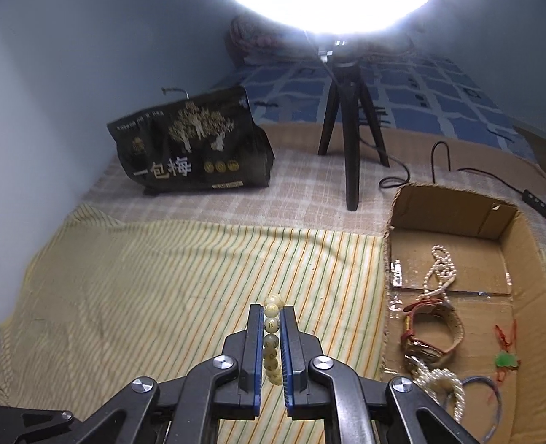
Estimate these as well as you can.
[request] distance camera the spot at (363, 287)
(Unit: centimeters)
[reply] Roughly 23.9 cm.
[request] So how far away from us is the spot at (271, 242) in this picture? (Unit: centimeters)
[reply] Roughly 29.5 cm.
[request] how much deeper in the frame is the spot at (241, 177) than the spot at (225, 386)
(Unit: centimeters)
[reply] Roughly 28.9 cm.
[request] I need to know: is the spot at (460, 236) over 60 cm from the camera? Return a boolean.
[reply] False
[request] The spot at (380, 314) is less than 40 cm from camera, true? Return a boolean.
[reply] True
